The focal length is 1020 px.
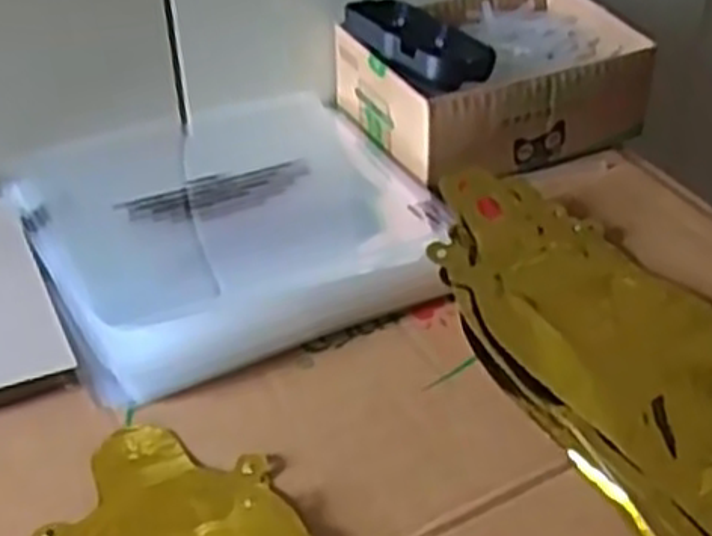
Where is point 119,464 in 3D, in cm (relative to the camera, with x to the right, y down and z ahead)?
(-11.4, 9.5, 50.0)

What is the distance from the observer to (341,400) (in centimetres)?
52.7

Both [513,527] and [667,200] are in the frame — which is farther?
[667,200]

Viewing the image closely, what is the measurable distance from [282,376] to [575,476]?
6.45 inches

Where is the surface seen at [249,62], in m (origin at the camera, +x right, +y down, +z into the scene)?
(-0.075, -0.146, 0.745)

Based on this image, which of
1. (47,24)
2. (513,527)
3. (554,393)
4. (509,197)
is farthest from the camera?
(47,24)

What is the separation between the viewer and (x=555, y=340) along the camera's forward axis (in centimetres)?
53.7

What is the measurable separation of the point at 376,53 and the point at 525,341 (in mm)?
233

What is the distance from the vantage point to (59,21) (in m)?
0.777

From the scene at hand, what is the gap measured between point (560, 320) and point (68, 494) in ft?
0.878

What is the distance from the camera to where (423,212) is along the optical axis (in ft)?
2.037

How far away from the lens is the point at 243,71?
74.3 cm

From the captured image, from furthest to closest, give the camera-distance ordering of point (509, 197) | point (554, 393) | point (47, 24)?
point (47, 24) > point (509, 197) > point (554, 393)

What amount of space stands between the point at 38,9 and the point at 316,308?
14.37 inches

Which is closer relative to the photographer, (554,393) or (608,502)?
(608,502)

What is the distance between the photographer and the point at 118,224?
0.613m

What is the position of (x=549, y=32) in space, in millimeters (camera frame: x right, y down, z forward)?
(143, -173, 751)

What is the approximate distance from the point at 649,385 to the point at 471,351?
0.321ft

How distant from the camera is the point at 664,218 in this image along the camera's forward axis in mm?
653

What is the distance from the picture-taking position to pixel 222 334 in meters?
0.545

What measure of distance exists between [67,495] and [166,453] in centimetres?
4.9

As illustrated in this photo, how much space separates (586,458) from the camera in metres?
0.485

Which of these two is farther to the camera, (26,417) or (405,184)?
(405,184)
